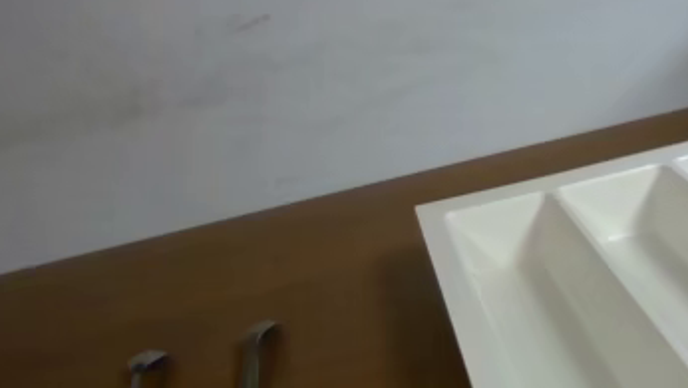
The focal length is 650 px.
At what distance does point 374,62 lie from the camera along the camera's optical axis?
59.5 centimetres

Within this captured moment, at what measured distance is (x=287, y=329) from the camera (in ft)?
1.443

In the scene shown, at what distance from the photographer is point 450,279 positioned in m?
0.371

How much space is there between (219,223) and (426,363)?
0.311 metres

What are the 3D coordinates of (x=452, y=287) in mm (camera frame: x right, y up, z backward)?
(63, -54, -364)

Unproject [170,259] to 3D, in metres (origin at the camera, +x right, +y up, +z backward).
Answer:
(-0.150, -0.058, -0.582)

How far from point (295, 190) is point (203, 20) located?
0.169 meters

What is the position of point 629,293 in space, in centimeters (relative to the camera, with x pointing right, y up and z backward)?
(14.4, -5.0, -30.9)

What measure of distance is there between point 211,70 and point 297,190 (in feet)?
0.434

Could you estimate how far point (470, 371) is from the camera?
297mm

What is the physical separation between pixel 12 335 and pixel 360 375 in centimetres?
30.6

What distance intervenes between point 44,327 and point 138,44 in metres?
0.243

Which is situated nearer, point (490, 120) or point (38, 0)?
point (38, 0)

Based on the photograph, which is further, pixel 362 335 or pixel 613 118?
pixel 613 118

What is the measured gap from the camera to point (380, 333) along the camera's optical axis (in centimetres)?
40.9

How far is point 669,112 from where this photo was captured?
2.043 ft

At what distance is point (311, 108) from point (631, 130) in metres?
0.305

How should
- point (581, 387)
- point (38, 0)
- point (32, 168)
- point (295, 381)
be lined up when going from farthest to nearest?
point (32, 168), point (38, 0), point (295, 381), point (581, 387)

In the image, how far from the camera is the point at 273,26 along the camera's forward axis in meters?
0.579

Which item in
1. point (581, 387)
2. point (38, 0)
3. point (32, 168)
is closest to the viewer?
point (581, 387)

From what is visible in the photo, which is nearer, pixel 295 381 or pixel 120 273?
pixel 295 381

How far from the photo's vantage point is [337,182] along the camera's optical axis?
63.3 cm

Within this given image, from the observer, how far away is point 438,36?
589mm
